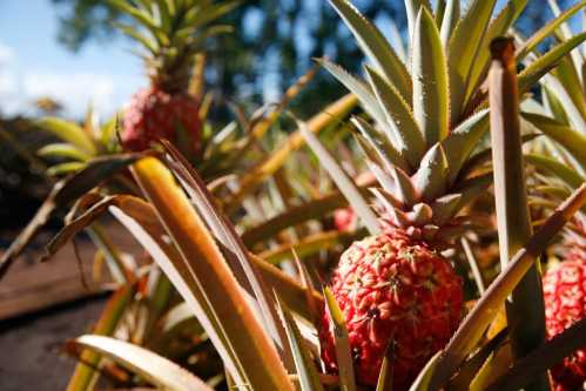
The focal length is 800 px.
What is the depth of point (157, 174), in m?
0.556
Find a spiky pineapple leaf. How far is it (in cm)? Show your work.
Location: (209, 282)
Endpoints: (141, 160), (270, 388)
Apparent span = √((270 - 141)² + (388 - 160)²) = 262 px
Actual span ≈ 17.5 cm
Depth = focal length · actual span / apparent span = 800 · 17.5 / 262 = 53.4 cm
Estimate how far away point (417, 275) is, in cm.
56.9
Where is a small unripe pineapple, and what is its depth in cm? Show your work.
Location: (393, 305)
Endpoints: (371, 384), (411, 237)
Apparent span = √((411 - 371)² + (384 - 237)²) = 152 px
Actual span ≈ 10.8 cm
Depth = focal length · actual span / apparent span = 800 · 10.8 / 152 = 56.8 cm
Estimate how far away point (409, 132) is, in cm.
59.6
